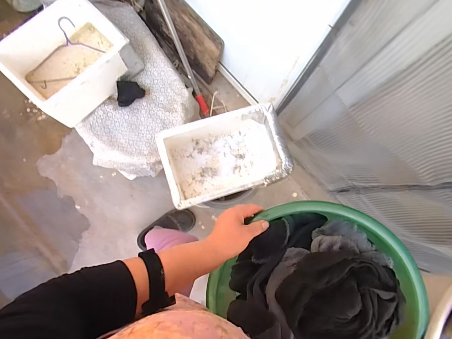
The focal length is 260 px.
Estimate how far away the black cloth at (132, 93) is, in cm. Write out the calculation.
Edges: (117, 92), (145, 92)
Actual size ≈ 11.7 cm
Apparent size = 145 - 117 = 28 px
Distance = focal length · actual size / apparent size = 260 · 11.7 / 28 = 108.6 cm
